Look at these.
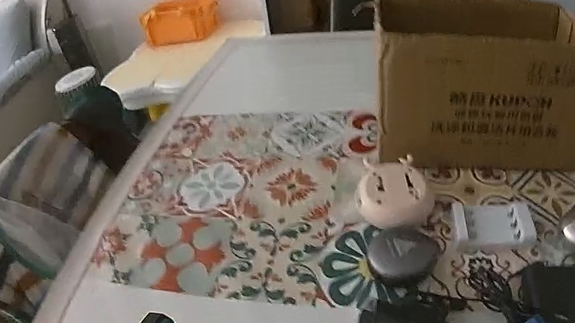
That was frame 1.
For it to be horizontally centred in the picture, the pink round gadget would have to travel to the left.
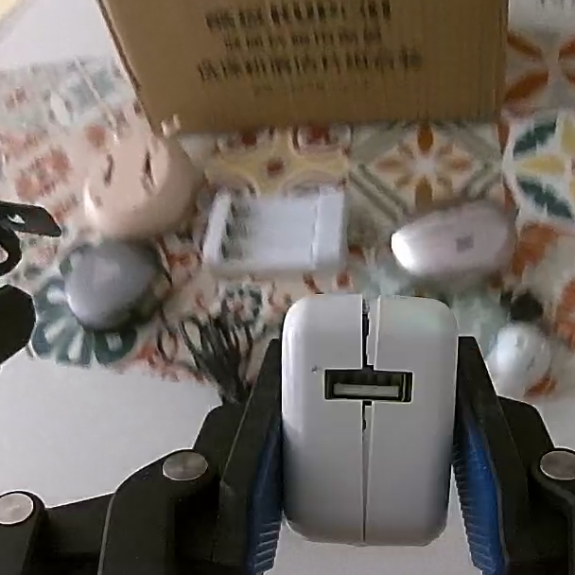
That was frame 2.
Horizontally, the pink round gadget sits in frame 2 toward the left.
